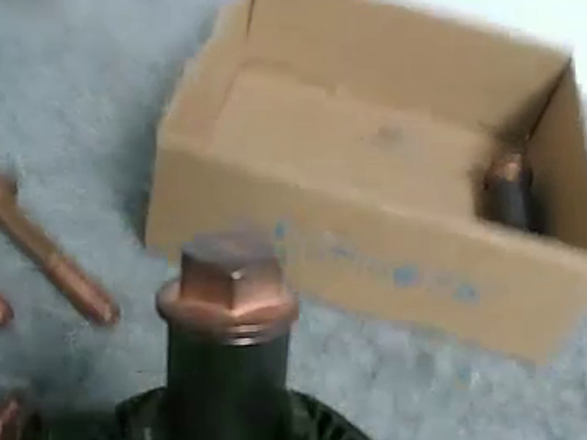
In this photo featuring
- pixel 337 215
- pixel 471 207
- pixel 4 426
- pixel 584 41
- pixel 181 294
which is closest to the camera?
pixel 181 294

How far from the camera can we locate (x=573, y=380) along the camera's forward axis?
0.27 meters

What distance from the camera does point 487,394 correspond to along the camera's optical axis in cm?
25.4

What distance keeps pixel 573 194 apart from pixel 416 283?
0.271 feet

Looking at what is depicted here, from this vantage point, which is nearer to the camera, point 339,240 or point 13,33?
point 339,240

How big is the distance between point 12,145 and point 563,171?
0.23 metres

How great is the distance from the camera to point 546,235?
0.995 ft

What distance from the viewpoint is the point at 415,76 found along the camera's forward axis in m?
0.37

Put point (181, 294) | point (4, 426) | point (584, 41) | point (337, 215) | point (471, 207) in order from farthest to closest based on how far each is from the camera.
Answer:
point (584, 41) → point (471, 207) → point (337, 215) → point (4, 426) → point (181, 294)

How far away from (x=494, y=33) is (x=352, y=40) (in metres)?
0.07

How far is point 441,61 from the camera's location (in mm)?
361

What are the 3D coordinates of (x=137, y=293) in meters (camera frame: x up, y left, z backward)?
(-0.025, 0.054, -0.255)

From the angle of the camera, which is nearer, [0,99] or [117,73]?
[0,99]

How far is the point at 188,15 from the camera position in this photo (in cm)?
41.0

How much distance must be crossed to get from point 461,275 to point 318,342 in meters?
0.05

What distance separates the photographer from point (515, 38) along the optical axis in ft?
1.14

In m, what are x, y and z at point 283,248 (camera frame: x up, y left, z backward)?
(-0.010, 0.003, -0.255)

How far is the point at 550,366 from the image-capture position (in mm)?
271

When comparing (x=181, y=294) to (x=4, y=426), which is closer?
(x=181, y=294)

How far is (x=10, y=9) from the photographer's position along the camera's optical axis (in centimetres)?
37.6

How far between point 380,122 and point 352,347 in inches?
5.67

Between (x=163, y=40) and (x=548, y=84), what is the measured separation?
190 millimetres

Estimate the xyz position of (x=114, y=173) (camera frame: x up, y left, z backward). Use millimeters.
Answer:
(19, 73, -300)
